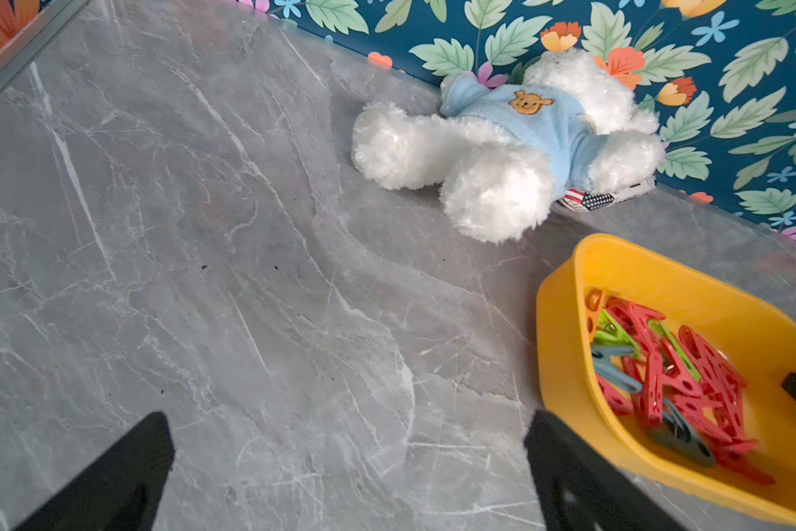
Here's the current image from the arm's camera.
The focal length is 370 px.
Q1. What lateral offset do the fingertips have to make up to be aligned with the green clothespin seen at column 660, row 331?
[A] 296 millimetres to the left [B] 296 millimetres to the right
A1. [B] 296 millimetres to the right

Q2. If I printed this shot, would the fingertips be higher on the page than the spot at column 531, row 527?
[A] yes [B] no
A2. [A] yes

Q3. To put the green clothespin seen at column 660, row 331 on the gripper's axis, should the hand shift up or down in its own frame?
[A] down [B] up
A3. [A] down

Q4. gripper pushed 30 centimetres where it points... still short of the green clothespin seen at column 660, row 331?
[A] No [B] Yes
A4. [A] No

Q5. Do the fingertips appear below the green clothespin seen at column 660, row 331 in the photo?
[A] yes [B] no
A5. [A] yes

